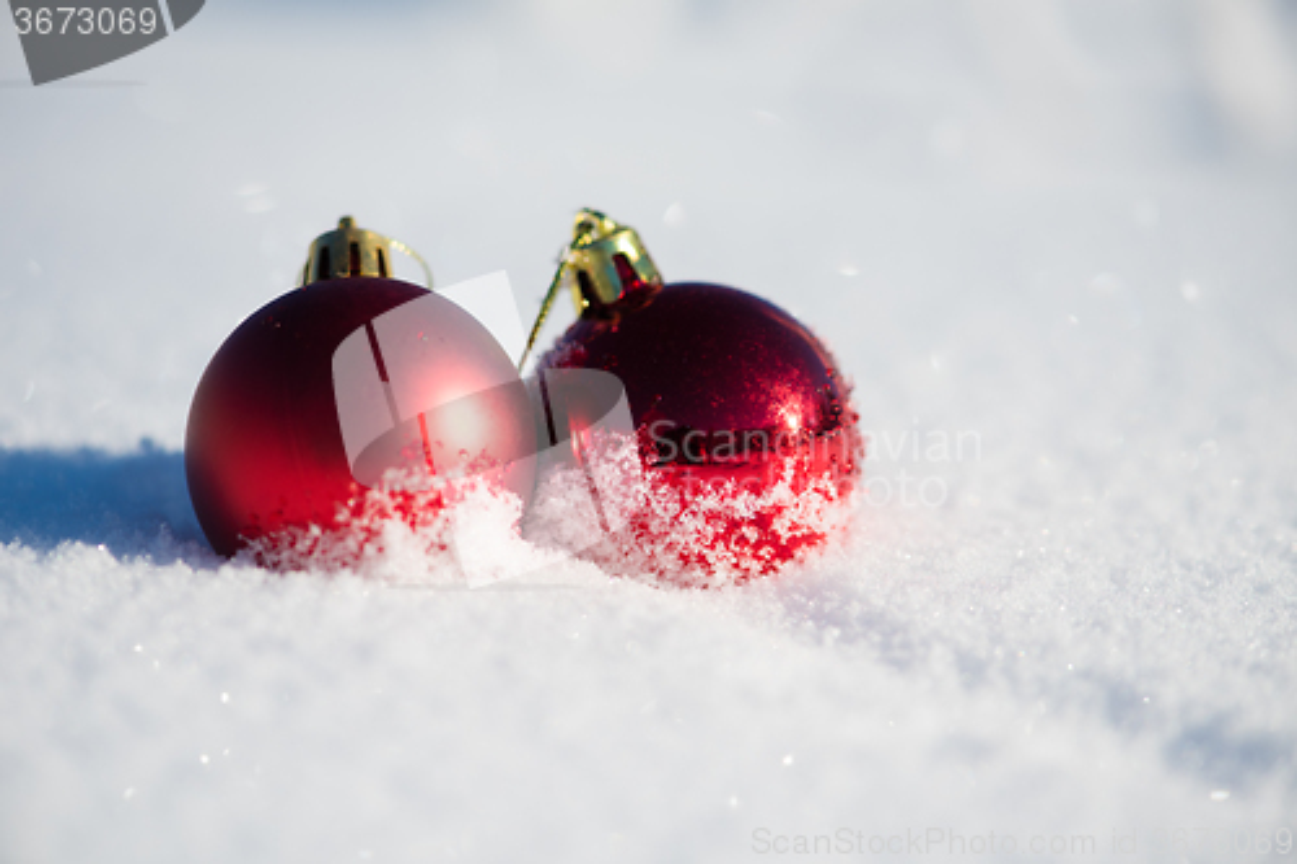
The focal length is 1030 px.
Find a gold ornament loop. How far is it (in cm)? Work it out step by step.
Pixel: (595, 268)
Edge pixels: (520, 367), (634, 229)
Span in pixels = sqrt((634 - 520)^2 + (367 - 229)^2) = 179 px
Physical span: about 3.1 cm
Depth = focal length * physical span / span in pixels = 1030 * 3.1 / 179 = 17.8 cm
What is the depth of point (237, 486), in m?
0.146
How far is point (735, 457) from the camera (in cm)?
15.6
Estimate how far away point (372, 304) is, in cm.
15.1
